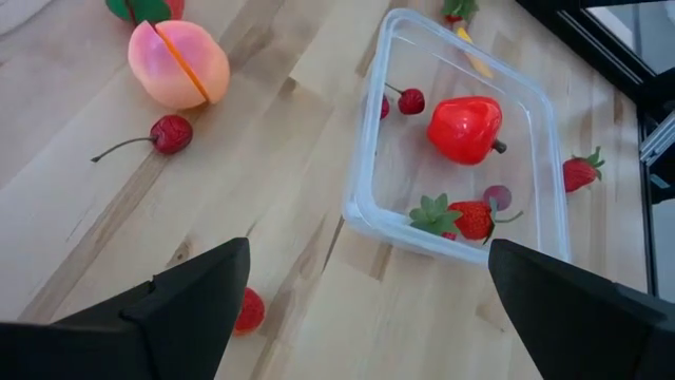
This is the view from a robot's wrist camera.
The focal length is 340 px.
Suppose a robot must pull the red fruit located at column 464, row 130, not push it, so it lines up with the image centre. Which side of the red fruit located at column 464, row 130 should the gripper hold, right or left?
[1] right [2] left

2

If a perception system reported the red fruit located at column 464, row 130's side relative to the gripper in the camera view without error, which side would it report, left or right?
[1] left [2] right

2

